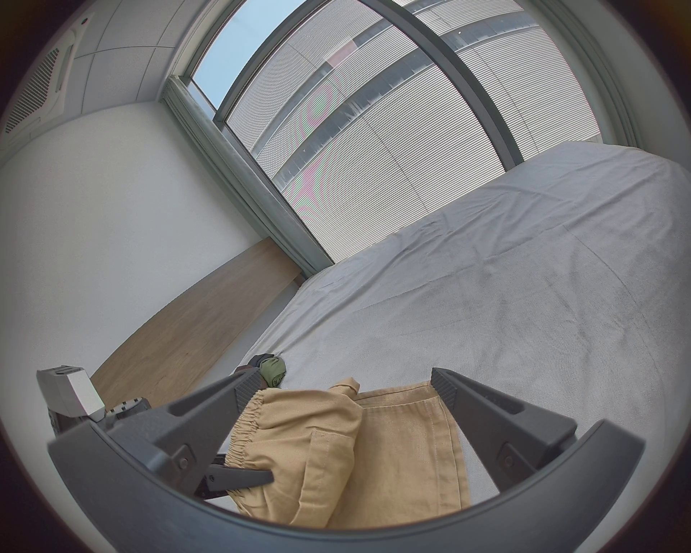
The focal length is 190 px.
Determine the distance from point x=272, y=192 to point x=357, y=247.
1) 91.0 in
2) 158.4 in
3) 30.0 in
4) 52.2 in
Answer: 3) 30.0 in
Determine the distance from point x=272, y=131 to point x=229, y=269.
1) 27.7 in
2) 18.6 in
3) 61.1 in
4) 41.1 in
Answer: 4) 41.1 in
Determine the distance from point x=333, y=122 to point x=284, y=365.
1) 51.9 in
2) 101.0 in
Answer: 1) 51.9 in
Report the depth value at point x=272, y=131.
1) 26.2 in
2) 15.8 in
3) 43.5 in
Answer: 3) 43.5 in
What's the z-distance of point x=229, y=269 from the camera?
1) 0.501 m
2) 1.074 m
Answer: 2) 1.074 m
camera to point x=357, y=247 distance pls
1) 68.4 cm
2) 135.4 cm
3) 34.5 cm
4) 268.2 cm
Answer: 2) 135.4 cm
